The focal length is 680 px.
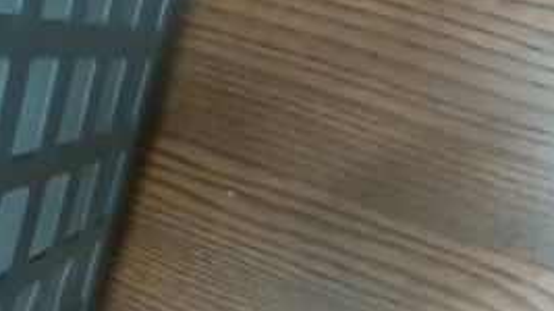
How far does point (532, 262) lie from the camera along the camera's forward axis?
0.261m

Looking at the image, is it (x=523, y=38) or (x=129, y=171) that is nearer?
(x=523, y=38)

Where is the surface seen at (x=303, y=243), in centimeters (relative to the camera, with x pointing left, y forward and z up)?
(-1.2, 28.6, -3.7)

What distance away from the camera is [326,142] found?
0.279m

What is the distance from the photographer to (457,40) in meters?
0.260

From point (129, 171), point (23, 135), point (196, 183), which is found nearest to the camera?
point (23, 135)

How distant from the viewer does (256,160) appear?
0.288m

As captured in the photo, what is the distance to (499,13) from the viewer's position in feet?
0.835

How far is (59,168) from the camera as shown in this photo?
20.1 cm

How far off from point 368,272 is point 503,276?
5.3 centimetres

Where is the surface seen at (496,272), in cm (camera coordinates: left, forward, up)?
(-8.7, 26.5, -4.6)

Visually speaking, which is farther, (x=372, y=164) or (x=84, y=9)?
(x=372, y=164)

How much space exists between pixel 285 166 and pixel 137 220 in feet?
0.242

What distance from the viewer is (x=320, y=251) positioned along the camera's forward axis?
11.20 inches

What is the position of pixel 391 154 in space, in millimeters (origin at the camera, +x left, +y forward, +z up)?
(-46, 272, 1)

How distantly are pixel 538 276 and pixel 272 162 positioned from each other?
0.115m

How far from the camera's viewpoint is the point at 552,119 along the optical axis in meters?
0.253

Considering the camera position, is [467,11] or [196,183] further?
[196,183]

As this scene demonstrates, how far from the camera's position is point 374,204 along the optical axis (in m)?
0.276

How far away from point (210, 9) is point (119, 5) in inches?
3.35

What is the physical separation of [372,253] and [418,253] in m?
0.019

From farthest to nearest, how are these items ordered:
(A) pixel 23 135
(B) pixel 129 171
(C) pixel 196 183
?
(C) pixel 196 183, (B) pixel 129 171, (A) pixel 23 135

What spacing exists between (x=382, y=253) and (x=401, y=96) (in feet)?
0.213
